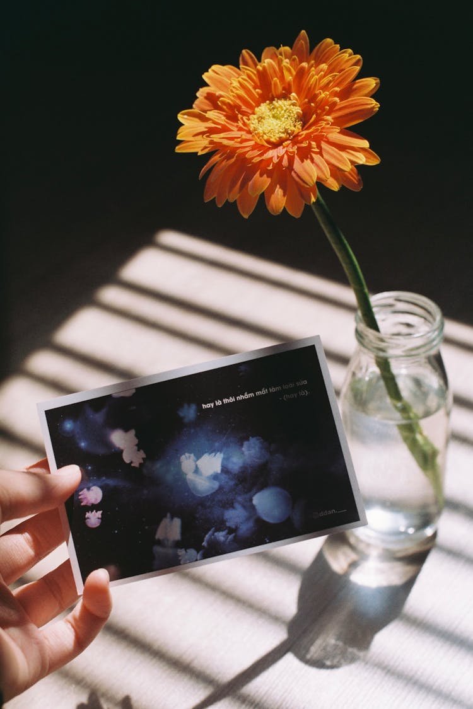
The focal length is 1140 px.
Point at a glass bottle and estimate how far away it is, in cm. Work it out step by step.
Pixel: (389, 423)
Edges: (398, 290), (398, 550)
Span in the image = 550 − 290 = 260 px
Physical span ≈ 14.0 cm
Distance from the camera = focal length × physical span / span in the image = 1140 × 14.0 / 260 = 61.4 cm
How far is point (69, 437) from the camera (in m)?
0.591
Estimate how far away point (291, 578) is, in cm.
64.6
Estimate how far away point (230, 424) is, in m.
0.592
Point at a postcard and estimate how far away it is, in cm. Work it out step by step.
Pixel: (203, 464)
Edges: (67, 500), (342, 432)
Span in the image = √((342 − 67)² + (500 − 432)²) = 283 px
Physical span ≈ 14.7 cm
Distance from the camera = focal length × physical span / span in the image = 1140 × 14.7 / 283 = 59.2 cm
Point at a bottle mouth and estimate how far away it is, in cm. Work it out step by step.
Pixel: (401, 324)
Edges: (355, 329), (443, 322)
Span in the image = √((443 − 355)² + (329 − 322)²) = 88 px
Physical span ≈ 4.6 cm
Distance from the camera = focal length × physical span / span in the image = 1140 × 4.6 / 88 = 59.6 cm
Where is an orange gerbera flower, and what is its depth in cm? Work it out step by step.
Pixel: (280, 125)
Edges: (177, 151), (379, 81)
Span in the image = √((379 − 177)² + (151 − 81)²) = 214 px
Physical span ≈ 9.8 cm
Distance from the camera = focal length × physical span / span in the image = 1140 × 9.8 / 214 = 52.2 cm
